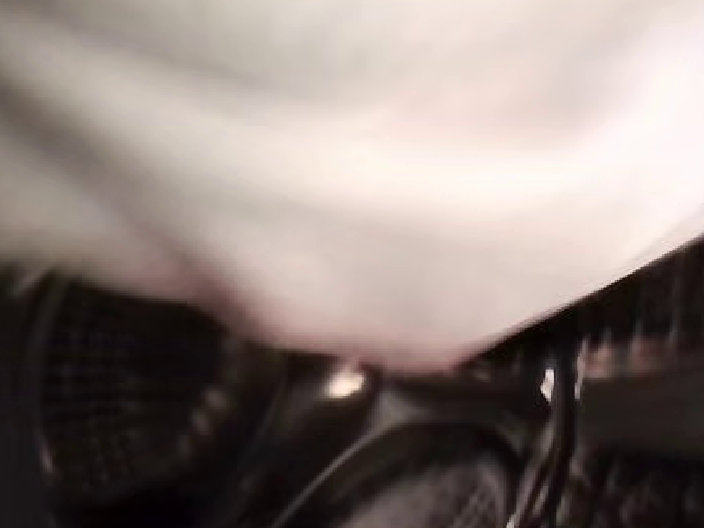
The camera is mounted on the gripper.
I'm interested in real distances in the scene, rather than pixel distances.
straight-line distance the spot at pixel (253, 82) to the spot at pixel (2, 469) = 11.9 cm
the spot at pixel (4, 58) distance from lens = 12.1 cm
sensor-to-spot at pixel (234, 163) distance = 12.0 cm
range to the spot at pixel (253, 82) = 12.0 cm
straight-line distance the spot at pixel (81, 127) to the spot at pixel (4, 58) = 2.1 cm
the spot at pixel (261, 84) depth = 11.9 cm
